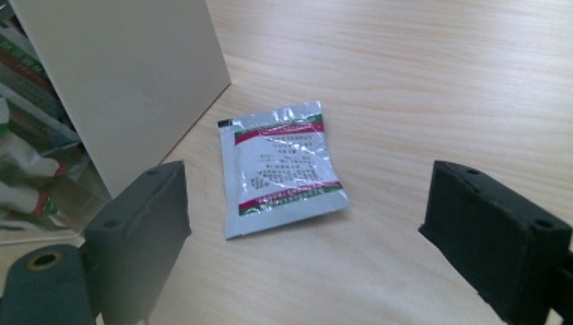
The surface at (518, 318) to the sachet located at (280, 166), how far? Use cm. Approx. 13.8 cm.
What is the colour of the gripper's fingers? The gripper's fingers are black.
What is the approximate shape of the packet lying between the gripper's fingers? The packet is approximately square.
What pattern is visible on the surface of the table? A pale wood grain.
